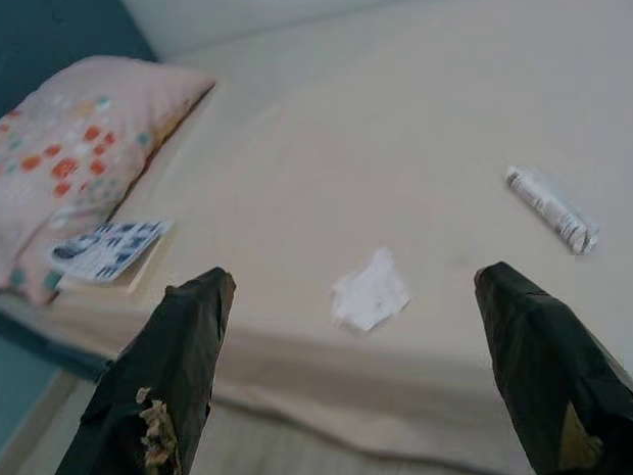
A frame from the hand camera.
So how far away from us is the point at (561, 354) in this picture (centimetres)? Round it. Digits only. 7
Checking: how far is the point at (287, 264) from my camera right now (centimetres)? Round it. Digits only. 54
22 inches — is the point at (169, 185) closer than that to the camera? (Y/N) N
